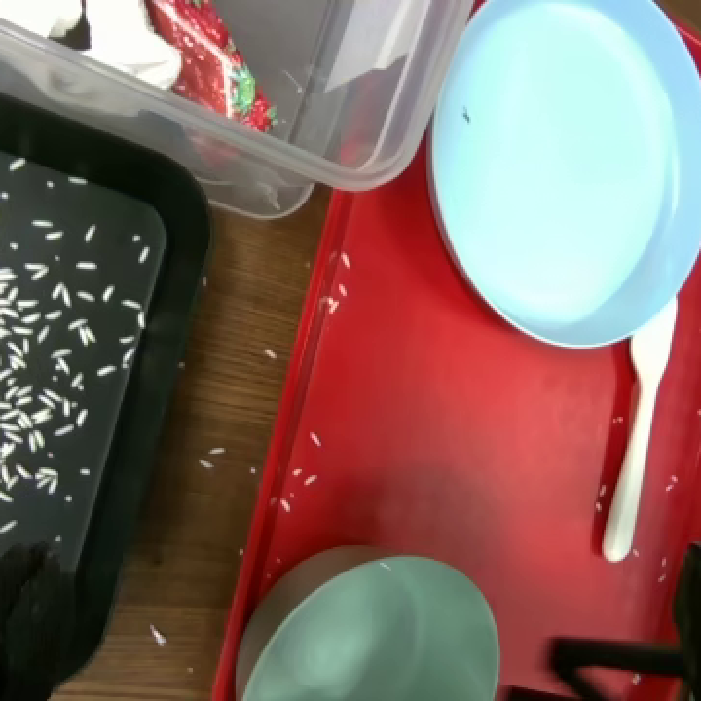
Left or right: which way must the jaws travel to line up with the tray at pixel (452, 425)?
right
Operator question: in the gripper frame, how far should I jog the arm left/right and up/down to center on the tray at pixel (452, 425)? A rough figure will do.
right by 4 centimeters, then down by 10 centimeters
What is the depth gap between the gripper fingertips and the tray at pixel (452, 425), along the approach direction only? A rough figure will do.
~20 centimeters
